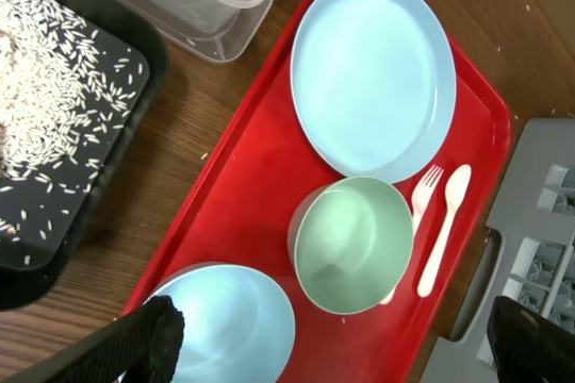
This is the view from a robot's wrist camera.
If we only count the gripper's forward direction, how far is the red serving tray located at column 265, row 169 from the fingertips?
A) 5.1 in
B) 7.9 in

B)

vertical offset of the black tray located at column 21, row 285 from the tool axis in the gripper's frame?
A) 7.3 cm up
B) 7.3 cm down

B)

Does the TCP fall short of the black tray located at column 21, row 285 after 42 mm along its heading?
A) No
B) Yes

B)

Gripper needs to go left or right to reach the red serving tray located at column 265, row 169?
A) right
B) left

B)

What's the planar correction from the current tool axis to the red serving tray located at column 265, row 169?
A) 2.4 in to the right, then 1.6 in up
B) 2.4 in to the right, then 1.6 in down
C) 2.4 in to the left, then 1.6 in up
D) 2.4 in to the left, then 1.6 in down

D)

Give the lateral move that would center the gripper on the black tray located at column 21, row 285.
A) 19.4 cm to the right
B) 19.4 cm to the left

B)

